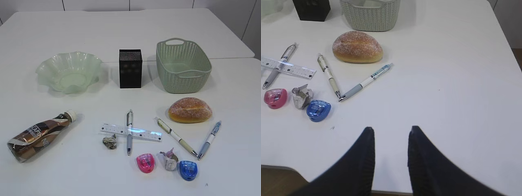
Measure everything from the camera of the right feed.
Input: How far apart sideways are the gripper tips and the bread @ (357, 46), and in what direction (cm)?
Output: It comes to 6.3cm to the left.
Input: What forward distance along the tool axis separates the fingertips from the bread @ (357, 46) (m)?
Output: About 0.324m, forward only.
